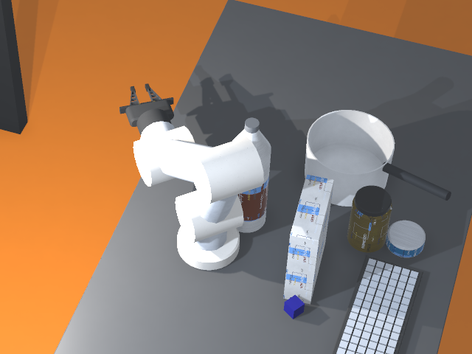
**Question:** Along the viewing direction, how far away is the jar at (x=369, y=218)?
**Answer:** Seen from the camera, the jar at (x=369, y=218) lies at a depth of 8.7 feet.

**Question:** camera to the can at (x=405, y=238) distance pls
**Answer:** From where the picture was taken, the can at (x=405, y=238) is about 9.0 feet away.

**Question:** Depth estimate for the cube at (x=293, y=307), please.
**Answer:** The range from the camera to the cube at (x=293, y=307) is 8.6 feet.

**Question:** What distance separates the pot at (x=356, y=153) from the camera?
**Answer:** From the lens, the pot at (x=356, y=153) is about 9.6 feet away.

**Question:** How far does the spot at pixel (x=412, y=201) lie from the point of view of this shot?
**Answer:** The distance from the camera to the spot at pixel (x=412, y=201) is 9.3 feet.

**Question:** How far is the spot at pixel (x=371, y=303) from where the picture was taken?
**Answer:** The image puts the spot at pixel (x=371, y=303) at a depth of 8.7 feet.

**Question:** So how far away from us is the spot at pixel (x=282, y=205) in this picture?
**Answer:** Judging by eye, the spot at pixel (x=282, y=205) is 9.3 feet from the camera.

